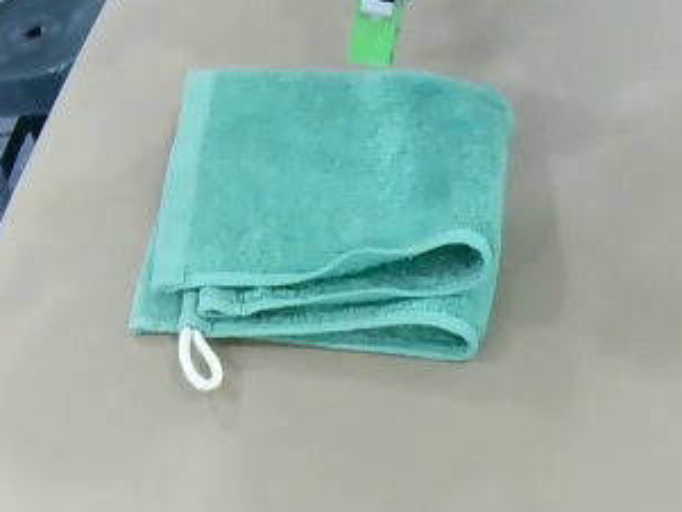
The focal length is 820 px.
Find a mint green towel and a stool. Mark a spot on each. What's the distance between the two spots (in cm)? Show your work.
Mint green towel: at (331, 207), depth ≈ 42.6 cm
Stool: at (23, 48), depth ≈ 122.4 cm
Difference across the image ≈ 77.3 cm
Depth difference = 122.4 − 42.6 = 79.8 cm
Distance = √(difference across the image² + depth difference²) = √(77.3² + 79.8²) = 111.1 cm
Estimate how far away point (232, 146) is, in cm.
45.2
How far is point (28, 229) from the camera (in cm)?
43.3
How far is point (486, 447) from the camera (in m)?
0.368
